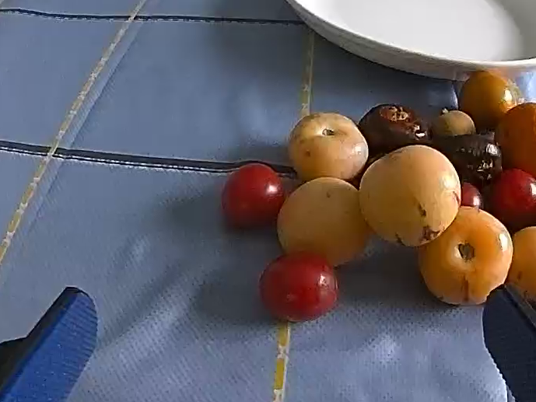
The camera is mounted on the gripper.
Operator: The white plate or the small round red fruit near (299, 283), which one's closer?
Robot: The small round red fruit
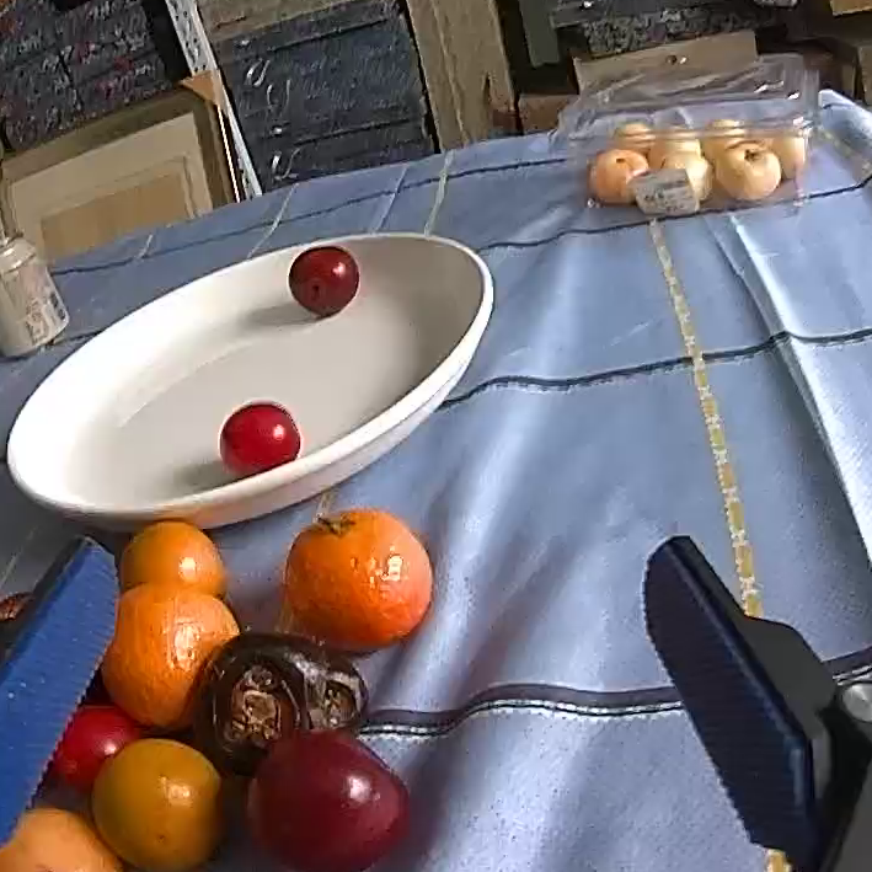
Operator: The orange near (359, 568) or the white oval plate, which one's closer?
Robot: The orange
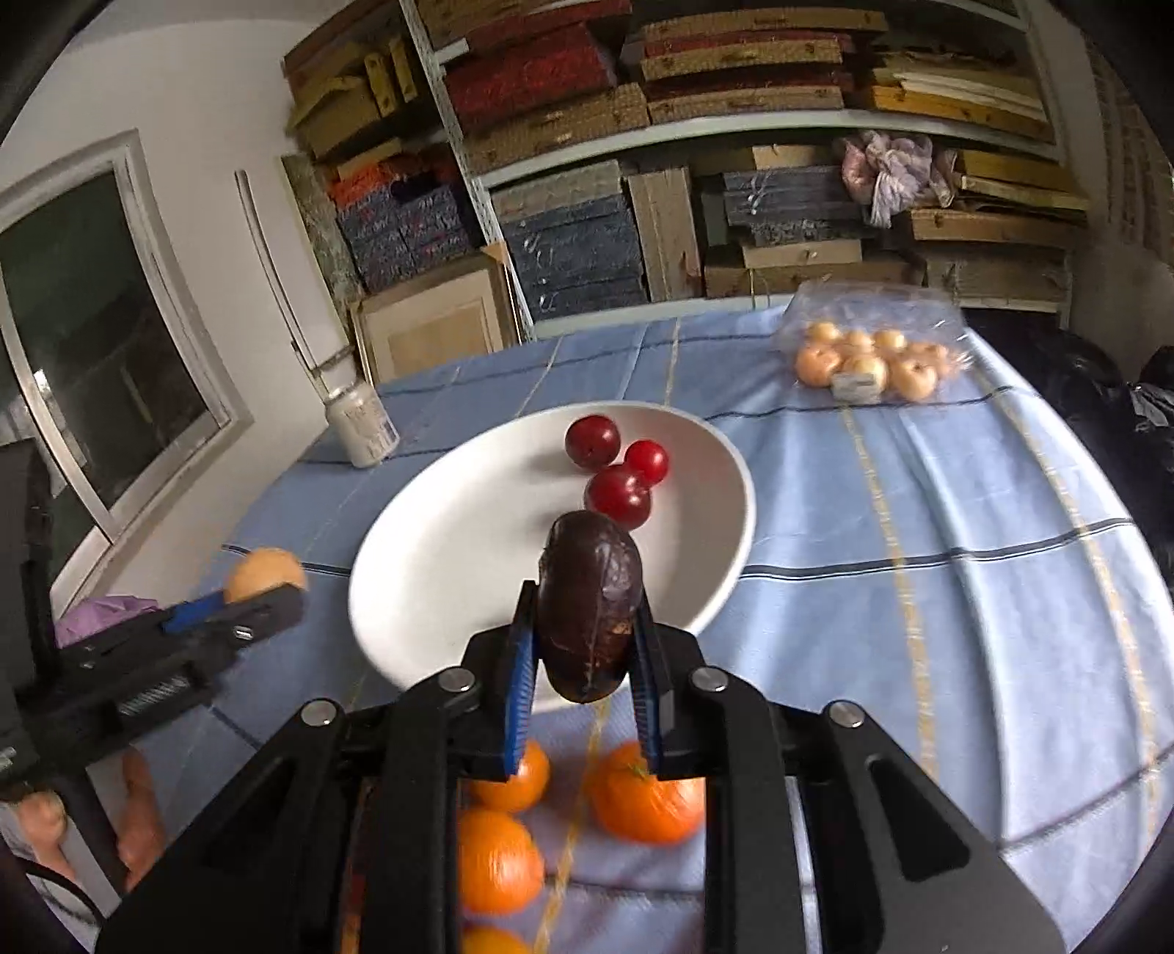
Operator: The white plate or the orange near (637, 806), which one's closer?
Robot: The orange
